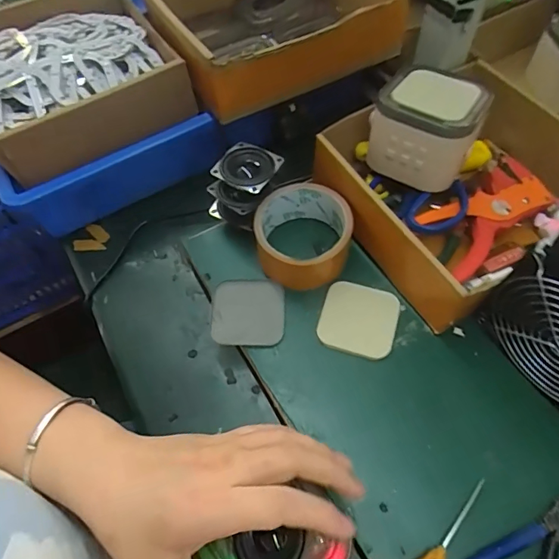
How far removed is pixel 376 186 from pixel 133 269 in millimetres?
263

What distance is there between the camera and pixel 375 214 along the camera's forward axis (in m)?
0.42

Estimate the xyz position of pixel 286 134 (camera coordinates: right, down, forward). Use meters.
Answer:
(0.008, -0.165, 0.517)

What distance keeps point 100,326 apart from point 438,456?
316 mm

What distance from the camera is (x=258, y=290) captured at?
1.369 feet

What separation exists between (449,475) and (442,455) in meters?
0.01

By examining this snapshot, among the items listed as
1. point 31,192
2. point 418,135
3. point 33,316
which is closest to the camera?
point 418,135

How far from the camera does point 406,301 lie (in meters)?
0.41

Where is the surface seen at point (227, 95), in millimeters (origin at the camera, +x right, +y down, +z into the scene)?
(-49, -174, 429)

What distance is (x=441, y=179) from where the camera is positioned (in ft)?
1.34

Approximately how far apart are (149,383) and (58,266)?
67.8 cm

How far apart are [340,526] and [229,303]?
211mm

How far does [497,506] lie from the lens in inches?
12.83

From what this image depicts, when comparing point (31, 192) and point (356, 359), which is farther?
point (31, 192)

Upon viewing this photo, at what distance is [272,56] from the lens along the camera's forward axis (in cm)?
40.3

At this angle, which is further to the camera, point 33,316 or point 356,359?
point 33,316

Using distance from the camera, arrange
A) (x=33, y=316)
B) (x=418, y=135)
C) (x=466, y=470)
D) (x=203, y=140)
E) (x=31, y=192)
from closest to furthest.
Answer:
(x=466, y=470), (x=418, y=135), (x=31, y=192), (x=203, y=140), (x=33, y=316)

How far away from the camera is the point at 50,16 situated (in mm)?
506

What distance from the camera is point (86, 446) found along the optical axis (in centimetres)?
28.8

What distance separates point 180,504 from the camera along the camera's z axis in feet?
0.82

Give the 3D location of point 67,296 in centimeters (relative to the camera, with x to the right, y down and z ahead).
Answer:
(-48.3, 3.9, 104.0)

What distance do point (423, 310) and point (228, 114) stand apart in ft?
0.86

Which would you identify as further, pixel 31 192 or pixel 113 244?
pixel 113 244
